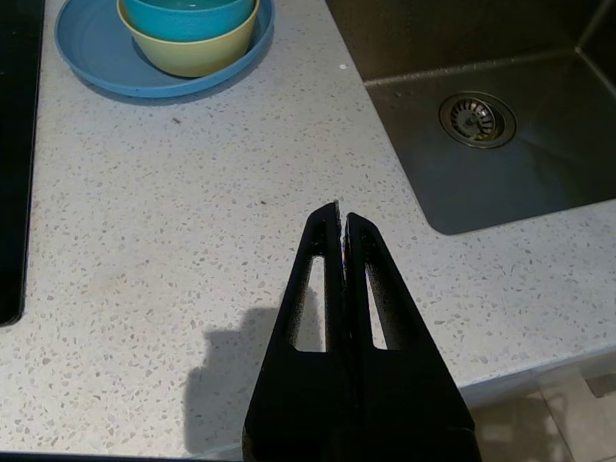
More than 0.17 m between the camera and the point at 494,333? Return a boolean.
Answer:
True
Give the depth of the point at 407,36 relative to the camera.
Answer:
Close to 0.671 m.
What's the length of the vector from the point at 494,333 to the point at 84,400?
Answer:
Around 0.261 m.
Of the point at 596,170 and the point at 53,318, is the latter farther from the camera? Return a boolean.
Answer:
False
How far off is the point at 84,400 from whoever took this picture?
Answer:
Roughly 0.260 m.
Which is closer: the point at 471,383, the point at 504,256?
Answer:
the point at 471,383
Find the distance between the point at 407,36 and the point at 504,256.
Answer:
Somewhere around 0.469 m.
